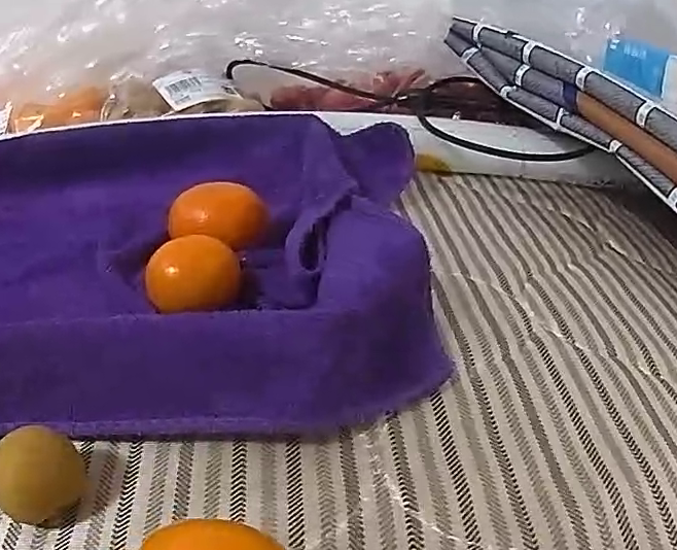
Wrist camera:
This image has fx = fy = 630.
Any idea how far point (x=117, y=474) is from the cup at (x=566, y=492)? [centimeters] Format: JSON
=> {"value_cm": null}
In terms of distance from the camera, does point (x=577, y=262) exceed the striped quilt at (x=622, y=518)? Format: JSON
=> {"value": true}
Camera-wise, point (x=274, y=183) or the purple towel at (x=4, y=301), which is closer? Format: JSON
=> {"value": "purple towel at (x=4, y=301)"}
